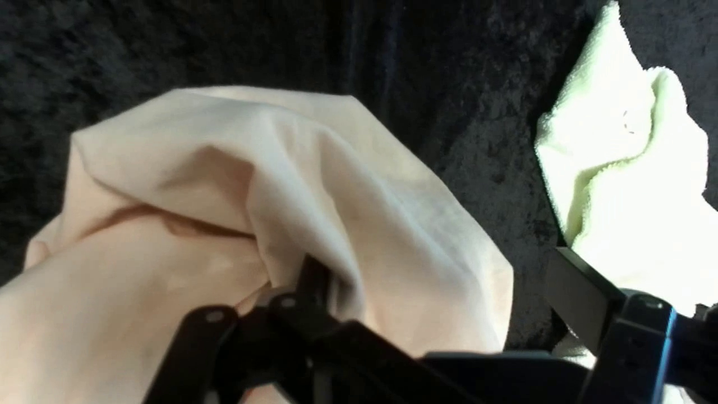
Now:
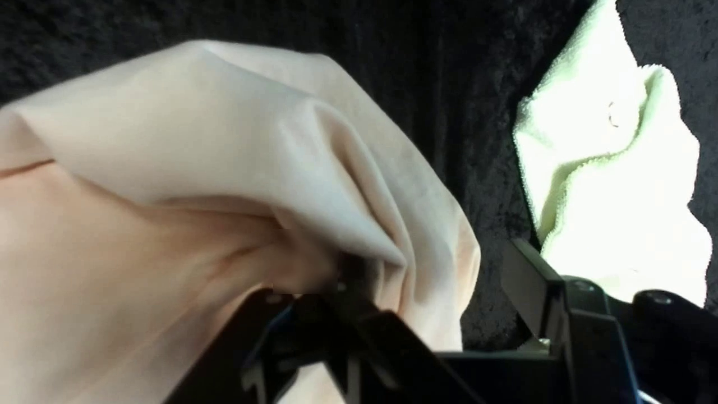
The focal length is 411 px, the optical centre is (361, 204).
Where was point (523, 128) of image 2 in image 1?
[545, 142]
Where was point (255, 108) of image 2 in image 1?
[323, 168]
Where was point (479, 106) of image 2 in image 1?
[501, 126]
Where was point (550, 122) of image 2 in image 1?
[569, 135]
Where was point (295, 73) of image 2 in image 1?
[347, 127]
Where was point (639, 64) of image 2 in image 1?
[644, 67]
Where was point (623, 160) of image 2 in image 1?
[641, 162]
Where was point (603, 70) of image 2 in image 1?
[615, 82]
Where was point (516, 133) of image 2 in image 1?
[538, 147]
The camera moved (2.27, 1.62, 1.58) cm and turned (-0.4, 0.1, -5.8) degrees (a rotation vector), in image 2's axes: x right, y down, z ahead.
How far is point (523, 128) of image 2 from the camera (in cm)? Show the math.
Same point in image 1: (545, 142)
Lens distortion: small
With the camera's turn undone = (545, 142) rotated by (0.4, -0.1, 5.8) degrees = (550, 158)
Shift in y = 158 - 128 = 30 px
Pixels from centre = 158 - 204 = -46 px
Depth = (focal length * move down - pixels from centre * move ahead) / shift = (411 * 1.62 - (-46) * 1.58) / 30 = (665.82 - (-72.68)) / 30 = 738.5 / 30 = 24.6 cm
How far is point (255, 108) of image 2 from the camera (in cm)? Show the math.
Same point in image 1: (323, 168)
Lens distortion: small
With the camera's turn undone = (323, 168) rotated by (0.4, -0.1, 5.8) degrees = (326, 161)
Shift in x = 326 - 255 = 71 px
Pixels from centre = 326 - 361 = -35 px
Depth = (focal length * move right - pixels from centre * move ahead) / shift = (411 * 2.27 - (-35) * 1.58) / 71 = (932.97 - (-55.3)) / 71 = 988.27 / 71 = 13.9 cm
